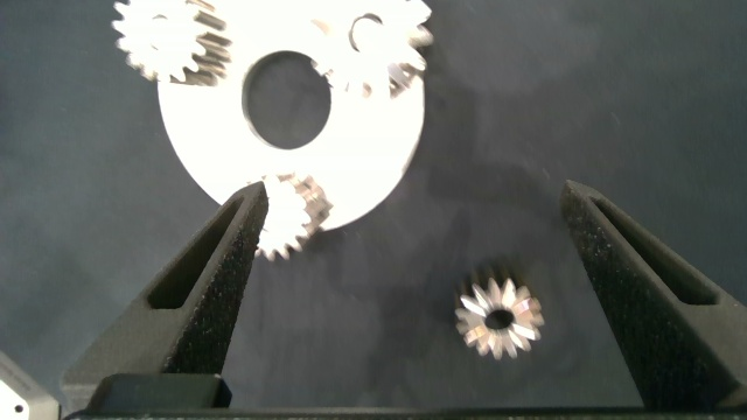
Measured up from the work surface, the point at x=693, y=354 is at 5.2 inches.
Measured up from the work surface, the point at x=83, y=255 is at 0.0 inches.
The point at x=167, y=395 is 6.1 inches above the work surface.
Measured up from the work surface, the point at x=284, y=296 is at 0.0 inches.
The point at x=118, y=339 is 5.7 inches above the work surface.
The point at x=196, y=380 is 6.0 inches above the work surface.
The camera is 7.8 inches above the work surface.
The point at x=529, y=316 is 0.9 inches above the work surface.
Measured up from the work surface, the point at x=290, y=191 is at 0.9 inches.
